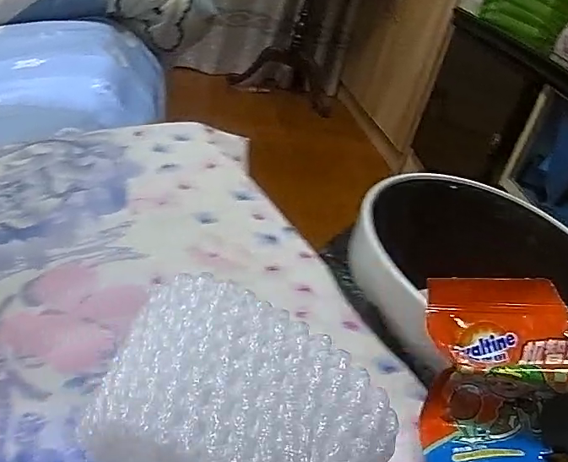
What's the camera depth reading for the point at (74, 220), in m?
0.29 meters

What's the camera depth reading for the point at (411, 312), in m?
0.24 meters

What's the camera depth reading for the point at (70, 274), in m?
0.25 meters

